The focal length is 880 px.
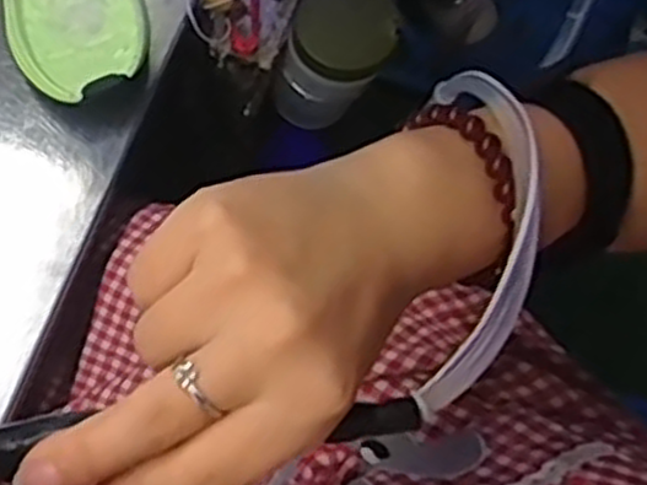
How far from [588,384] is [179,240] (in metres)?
0.356

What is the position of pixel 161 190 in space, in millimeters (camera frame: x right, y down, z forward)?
(-144, -46, 770)

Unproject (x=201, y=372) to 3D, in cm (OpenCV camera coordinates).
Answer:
(-3.2, 3.4, 23.0)

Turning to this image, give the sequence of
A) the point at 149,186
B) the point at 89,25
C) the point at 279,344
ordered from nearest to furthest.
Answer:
the point at 279,344, the point at 89,25, the point at 149,186

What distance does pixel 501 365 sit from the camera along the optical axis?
1.677ft

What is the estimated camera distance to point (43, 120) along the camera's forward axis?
0.540 meters

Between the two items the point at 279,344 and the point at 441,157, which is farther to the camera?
the point at 441,157

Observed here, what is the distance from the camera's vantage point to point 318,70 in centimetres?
64.7

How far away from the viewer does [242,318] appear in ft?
0.760

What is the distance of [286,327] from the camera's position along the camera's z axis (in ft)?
0.759

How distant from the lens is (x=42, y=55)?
0.529m

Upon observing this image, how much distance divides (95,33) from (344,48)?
18.4cm

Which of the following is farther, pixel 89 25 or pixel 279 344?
pixel 89 25

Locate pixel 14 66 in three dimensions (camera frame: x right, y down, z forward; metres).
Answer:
(-0.201, -0.115, 0.544)

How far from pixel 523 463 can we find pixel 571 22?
276 mm

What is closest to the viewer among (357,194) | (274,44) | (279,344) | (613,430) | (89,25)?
(279,344)

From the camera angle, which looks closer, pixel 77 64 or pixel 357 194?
pixel 357 194

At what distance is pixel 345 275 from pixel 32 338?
0.326m

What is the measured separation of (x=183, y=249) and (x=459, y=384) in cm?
8.5

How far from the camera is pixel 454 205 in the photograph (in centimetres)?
28.8

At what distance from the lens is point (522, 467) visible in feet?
1.468

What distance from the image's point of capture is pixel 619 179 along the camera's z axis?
1.102 feet

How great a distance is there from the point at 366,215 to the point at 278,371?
63mm
